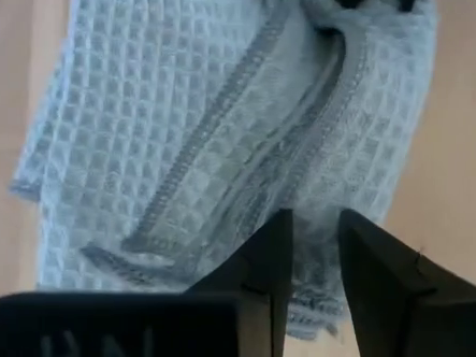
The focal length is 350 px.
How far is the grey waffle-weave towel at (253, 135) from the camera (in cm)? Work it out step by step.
Physical span ≈ 13.7 cm
Opposite edges: (45, 95), (401, 164)
Span in the image = √((401 − 45)² + (164 − 95)²) = 363 px
Distance from the camera = focal length × physical span / span in the image = 350 × 13.7 / 363 = 13.2 cm
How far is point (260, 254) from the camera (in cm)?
7.3
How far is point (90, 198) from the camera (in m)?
0.130
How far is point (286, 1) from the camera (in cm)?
13.1
